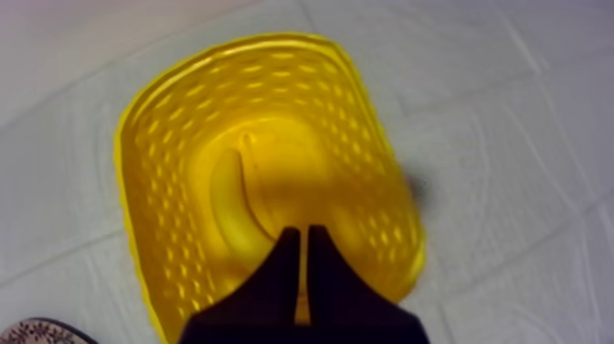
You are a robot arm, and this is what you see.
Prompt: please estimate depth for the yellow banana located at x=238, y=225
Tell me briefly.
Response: Somewhere near 31.0 cm.

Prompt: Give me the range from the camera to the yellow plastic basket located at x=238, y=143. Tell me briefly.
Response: Its depth is about 33.2 cm.

